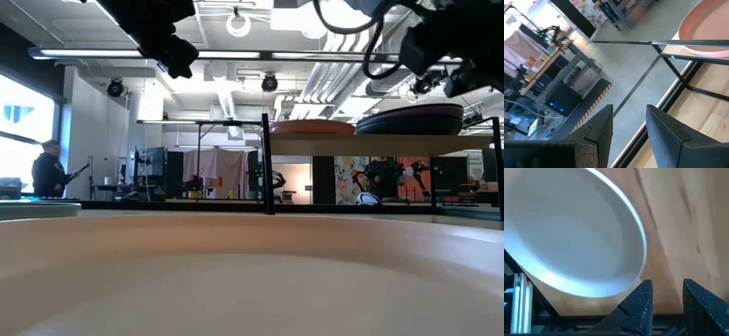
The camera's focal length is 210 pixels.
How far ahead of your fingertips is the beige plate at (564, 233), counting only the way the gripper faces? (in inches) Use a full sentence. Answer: Moving straight along its axis, the tool tip reaches the level of the beige plate at (564, 233) after 6.3 in.
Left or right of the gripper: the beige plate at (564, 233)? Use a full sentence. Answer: From the hand's current position, the beige plate at (564, 233) is to the left.
